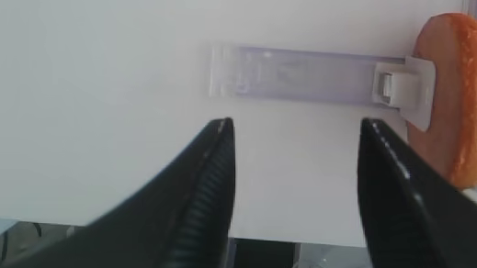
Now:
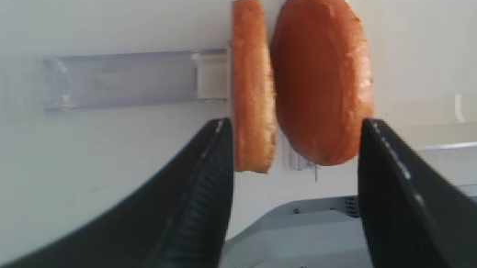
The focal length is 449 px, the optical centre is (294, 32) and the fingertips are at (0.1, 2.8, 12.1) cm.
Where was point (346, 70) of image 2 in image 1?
out of view
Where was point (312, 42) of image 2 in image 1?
out of view
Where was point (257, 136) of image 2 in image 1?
out of view
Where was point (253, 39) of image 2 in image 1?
out of view
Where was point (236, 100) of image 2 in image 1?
[461, 119]
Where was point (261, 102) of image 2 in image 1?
out of view
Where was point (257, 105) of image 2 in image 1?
out of view
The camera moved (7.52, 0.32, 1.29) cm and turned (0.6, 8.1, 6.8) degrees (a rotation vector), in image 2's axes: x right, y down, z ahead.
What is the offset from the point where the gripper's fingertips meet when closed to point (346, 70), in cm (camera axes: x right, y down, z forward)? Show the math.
In image 1: out of view, so can't triangulate
Depth by eye ≈ 20.5 cm
Right of the camera = (x - centre x) * depth / focal length = (346 - 294) * 20.5 / 449 = 2.4 cm
Down from the camera = (y - centre y) * depth / focal length = (70 - 32) * 20.5 / 449 = 1.7 cm
From the fingertips = (right, down, depth) - fingertips = (2.4, 1.7, 20.5) - (0.1, 2.8, 12.1) = (2.3, -1.1, 8.4) cm
Between the fingers? no
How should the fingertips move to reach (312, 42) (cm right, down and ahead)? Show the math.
In image 1: out of view, so can't triangulate
Depth by eye ≈ 22.8 cm
Right of the camera = (x - centre x) * depth / focal length = (312 - 294) * 22.8 / 449 = 0.9 cm
Down from the camera = (y - centre y) * depth / focal length = (42 - 32) * 22.8 / 449 = 0.5 cm
From the fingertips = (right, down, depth) - fingertips = (0.9, 0.5, 22.8) - (0.1, 2.8, 12.1) = (0.8, -2.3, 10.7) cm
Between the fingers? no
